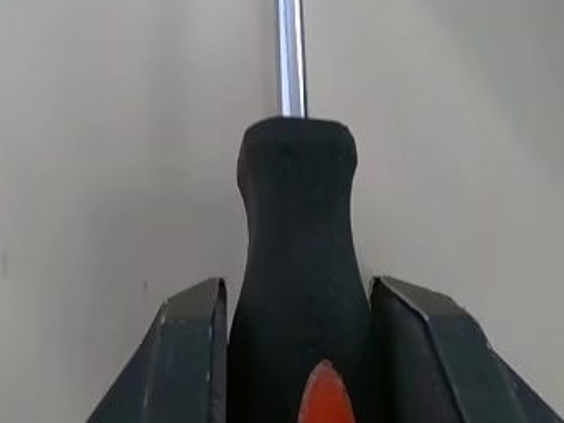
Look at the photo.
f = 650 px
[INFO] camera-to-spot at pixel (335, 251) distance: 0.090 metres
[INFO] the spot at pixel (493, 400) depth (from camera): 0.066 metres
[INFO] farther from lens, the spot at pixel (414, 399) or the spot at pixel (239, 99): the spot at pixel (239, 99)
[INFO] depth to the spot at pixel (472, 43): 0.137 metres
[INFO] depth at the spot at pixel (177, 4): 0.138 metres
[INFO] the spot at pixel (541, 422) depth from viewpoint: 0.065 metres
